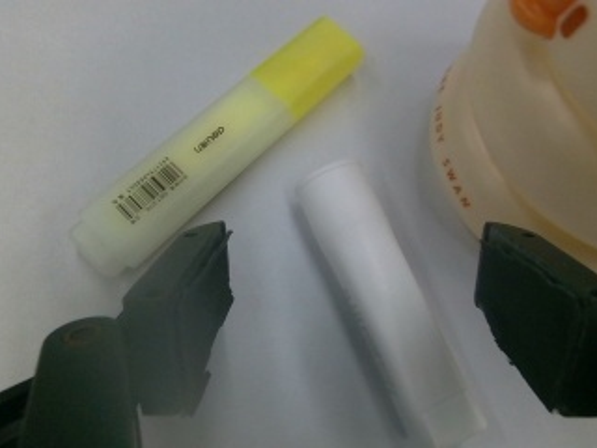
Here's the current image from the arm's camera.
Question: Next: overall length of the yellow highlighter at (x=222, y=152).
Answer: ~120 mm.

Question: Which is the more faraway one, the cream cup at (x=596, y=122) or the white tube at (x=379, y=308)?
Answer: The white tube.

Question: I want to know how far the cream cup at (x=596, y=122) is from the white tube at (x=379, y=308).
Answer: ~71 mm.

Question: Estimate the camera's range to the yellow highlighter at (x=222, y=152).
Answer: ~135 mm.

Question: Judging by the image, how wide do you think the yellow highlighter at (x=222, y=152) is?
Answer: ~23 mm.

